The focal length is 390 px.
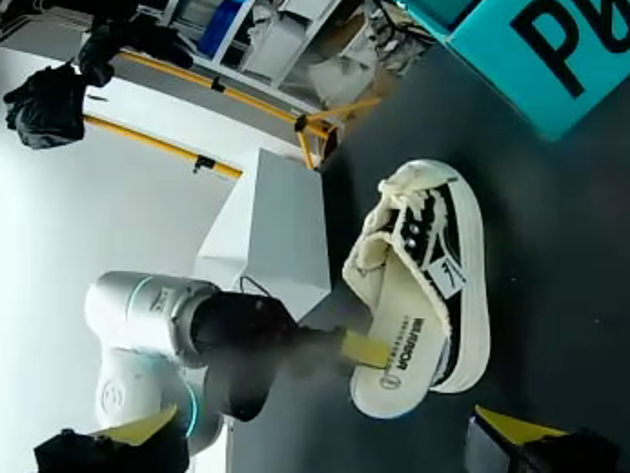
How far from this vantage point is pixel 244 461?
65.0 cm

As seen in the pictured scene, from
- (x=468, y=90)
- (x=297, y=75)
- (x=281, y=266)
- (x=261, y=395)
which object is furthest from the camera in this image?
(x=297, y=75)

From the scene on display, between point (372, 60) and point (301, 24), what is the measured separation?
518 millimetres

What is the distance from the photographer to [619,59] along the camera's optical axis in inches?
9.08

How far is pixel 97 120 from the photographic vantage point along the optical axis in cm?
141.9

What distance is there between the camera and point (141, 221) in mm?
1762

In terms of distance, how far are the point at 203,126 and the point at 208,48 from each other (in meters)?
0.587

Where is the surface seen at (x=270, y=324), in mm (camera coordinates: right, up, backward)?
(-39, -77, -328)

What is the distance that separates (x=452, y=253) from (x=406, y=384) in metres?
0.126

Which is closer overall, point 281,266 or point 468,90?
point 468,90

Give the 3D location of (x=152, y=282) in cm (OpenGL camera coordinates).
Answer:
(-18.5, -4.9, -40.5)

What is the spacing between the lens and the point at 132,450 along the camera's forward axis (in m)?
0.075

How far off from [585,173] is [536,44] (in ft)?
0.388

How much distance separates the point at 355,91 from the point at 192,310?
8.018 feet

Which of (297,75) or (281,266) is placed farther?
(297,75)

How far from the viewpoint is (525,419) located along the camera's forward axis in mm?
243

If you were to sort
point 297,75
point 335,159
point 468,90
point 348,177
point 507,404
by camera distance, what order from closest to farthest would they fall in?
point 507,404 < point 468,90 < point 348,177 < point 335,159 < point 297,75

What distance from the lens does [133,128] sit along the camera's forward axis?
200.4cm

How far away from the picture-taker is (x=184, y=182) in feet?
6.492

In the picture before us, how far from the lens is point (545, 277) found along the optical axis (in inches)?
10.94

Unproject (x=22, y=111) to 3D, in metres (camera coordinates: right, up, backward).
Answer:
(-1.246, 0.579, -1.228)

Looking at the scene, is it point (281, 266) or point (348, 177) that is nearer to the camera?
point (281, 266)

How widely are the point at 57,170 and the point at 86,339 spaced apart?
888 mm
